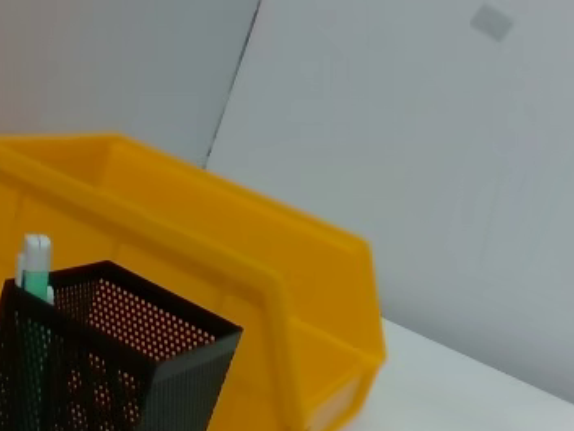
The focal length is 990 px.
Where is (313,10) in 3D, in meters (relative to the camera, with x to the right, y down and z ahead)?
(0.022, -0.183, 0.899)

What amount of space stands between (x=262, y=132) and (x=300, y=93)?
51mm

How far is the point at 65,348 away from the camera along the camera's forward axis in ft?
1.153

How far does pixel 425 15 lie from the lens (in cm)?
86.8

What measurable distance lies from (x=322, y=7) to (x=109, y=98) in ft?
0.829

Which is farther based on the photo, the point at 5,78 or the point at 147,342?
the point at 5,78

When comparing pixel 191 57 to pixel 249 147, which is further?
pixel 249 147

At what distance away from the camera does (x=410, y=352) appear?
811 millimetres

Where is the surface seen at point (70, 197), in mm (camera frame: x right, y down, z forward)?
(-107, -9, 485)

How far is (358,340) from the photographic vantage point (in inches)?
22.77

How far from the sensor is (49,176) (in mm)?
488

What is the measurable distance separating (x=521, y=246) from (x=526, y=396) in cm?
13.4

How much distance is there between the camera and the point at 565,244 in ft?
2.820

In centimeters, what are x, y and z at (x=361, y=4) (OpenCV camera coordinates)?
(6.4, -18.4, 88.4)

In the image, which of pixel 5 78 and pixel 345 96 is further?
pixel 345 96

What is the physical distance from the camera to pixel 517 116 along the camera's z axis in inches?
33.70

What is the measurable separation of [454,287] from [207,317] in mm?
519

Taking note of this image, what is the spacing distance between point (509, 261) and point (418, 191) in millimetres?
97

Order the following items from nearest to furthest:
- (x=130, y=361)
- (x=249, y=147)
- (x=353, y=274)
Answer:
(x=130, y=361) < (x=353, y=274) < (x=249, y=147)

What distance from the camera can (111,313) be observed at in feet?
1.390

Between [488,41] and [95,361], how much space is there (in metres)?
0.593

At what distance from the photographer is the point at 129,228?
478 mm

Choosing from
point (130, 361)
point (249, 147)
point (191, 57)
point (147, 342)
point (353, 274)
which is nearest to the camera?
point (130, 361)
